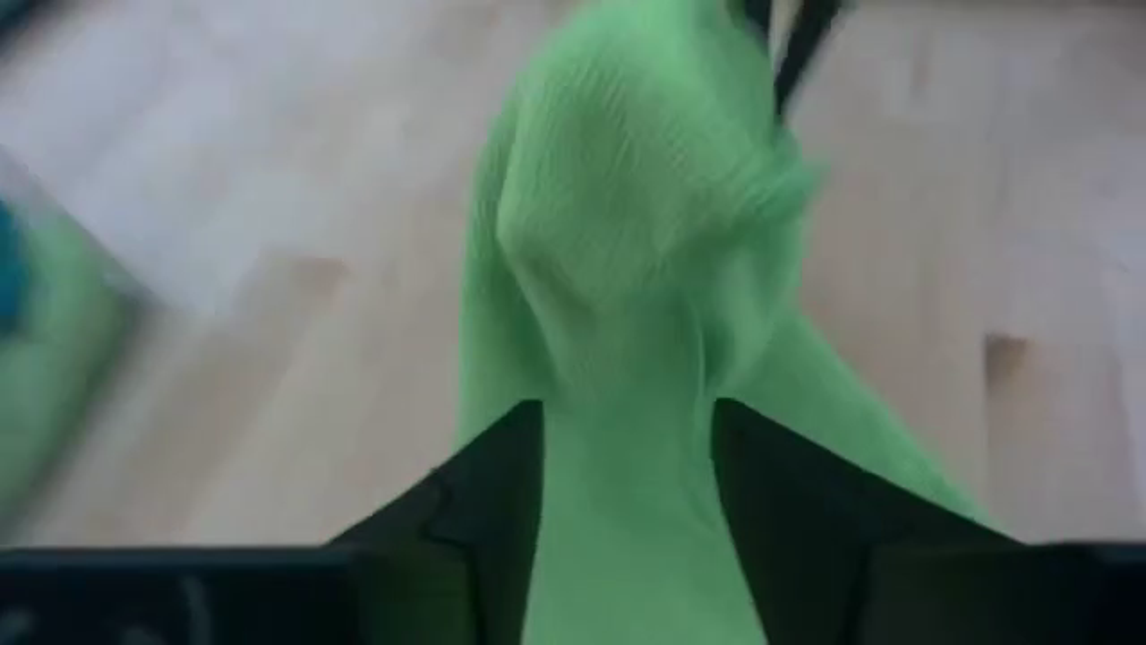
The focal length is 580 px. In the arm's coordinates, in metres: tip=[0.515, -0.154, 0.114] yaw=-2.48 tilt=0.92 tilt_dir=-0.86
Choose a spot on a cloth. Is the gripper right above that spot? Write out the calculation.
Cloth: at (647, 190)
Spot straight below the gripper: (629, 549)
Offset right in the picture: about 0.007 m
Offset up in the picture: about 0.059 m
Picture right, in the arm's axes = (cos(yaw), sin(yaw)) = (cos(-2.48), sin(-2.48)) = (-0.789, -0.614)
Picture up, in the arm's axes = (-sin(yaw), cos(yaw)) = (0.614, -0.789)
Move = offset right * picture right + offset up * picture up = 0.007 * (-0.789, -0.614) + 0.059 * (0.614, -0.789) = (0.031, -0.051) m
New position = tip + move = (0.515, -0.154) + (0.031, -0.051) = (0.546, -0.205) m
Distance to move = sqrt(0.031^2 + (-0.051)^2) = 0.060 m
Lined up (within 0.02 m)? 0.060 >= 0.02, so no
